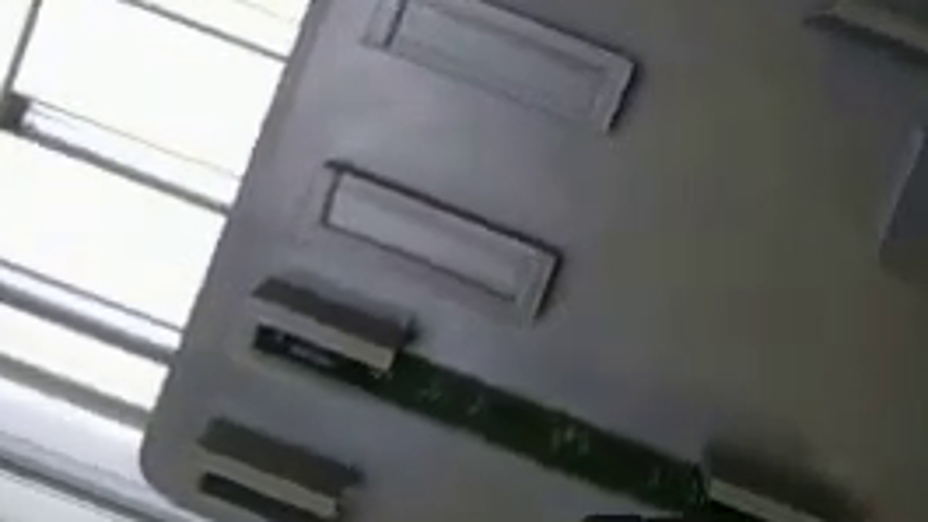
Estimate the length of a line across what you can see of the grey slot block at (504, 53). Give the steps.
Actual span ≈ 5.7 cm
Endpoints: (383, 5), (621, 99)
Apparent span = √((621 - 383)² + (99 - 5)²) = 256 px
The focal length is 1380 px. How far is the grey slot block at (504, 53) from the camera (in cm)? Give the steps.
Distance = focal length × actual span / apparent span = 1380 × 5.7 / 256 = 30.7 cm
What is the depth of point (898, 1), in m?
0.316
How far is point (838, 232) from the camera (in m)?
0.319
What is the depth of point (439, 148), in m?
0.320
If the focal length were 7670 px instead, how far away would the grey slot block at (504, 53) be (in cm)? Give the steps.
Distance = focal length × actual span / apparent span = 7670 × 5.7 / 256 = 170.8 cm
